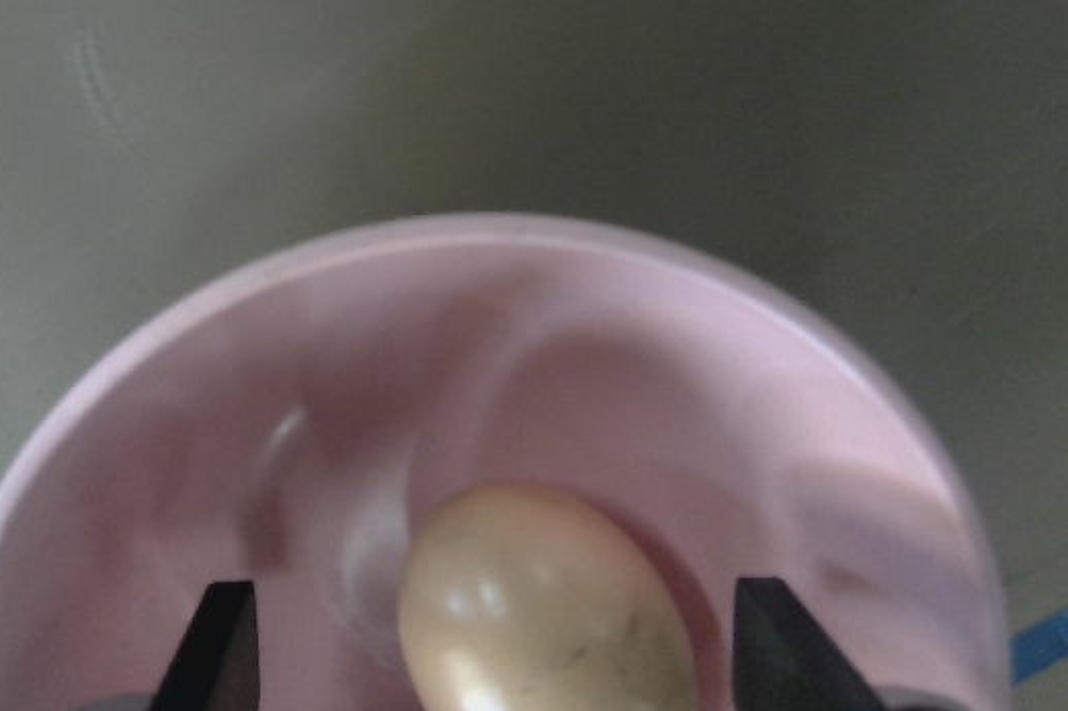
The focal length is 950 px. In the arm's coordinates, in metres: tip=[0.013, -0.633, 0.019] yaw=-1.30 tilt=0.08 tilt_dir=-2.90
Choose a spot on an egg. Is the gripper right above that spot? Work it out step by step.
Egg: pixel (542, 630)
Where the gripper would land: (490, 616)
Offset right in the image ≈ 0.005 m
Offset up in the image ≈ 0.011 m
Image right, in the arm's axes = (cos(yaw), sin(yaw)) = (cos(-1.30), sin(-1.30)) = (0.267, -0.964)
Image up, in the arm's axes = (-sin(yaw), cos(yaw)) = (0.964, 0.267)
Move = offset right · image right + offset up · image up = 0.005 · (0.267, -0.964) + 0.011 · (0.964, 0.267) = (0.012, -0.002) m
Target = tip + move = (0.013, -0.633) + (0.012, -0.002) = (0.025, -0.635) m
Distance to move = √(0.012² + (-0.002)²) = 0.012 m
Lined up (within 0.02 m)? 0.012 < 0.02, so yes
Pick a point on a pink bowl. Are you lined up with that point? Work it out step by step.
Pink bowl: pixel (273, 435)
Where the gripper would land: (490, 616)
Offset right in the image ≈ -0.038 m
Offset up in the image ≈ 0.026 m
Image right, in the arm's axes = (cos(yaw), sin(yaw)) = (cos(-1.30), sin(-1.30)) = (0.267, -0.964)
Image up, in the arm's axes = (-sin(yaw), cos(yaw)) = (0.964, 0.267)
Move = offset right · image right + offset up · image up = -0.038 · (0.267, -0.964) + 0.026 · (0.964, 0.267) = (0.015, 0.044) m
Target = tip + move = (0.013, -0.633) + (0.015, 0.044) = (0.028, -0.589) m
Distance to move = √(0.015² + 0.044²) = 0.046 m
Lined up (within 0.02 m)? 0.046 ≥ 0.02, so no
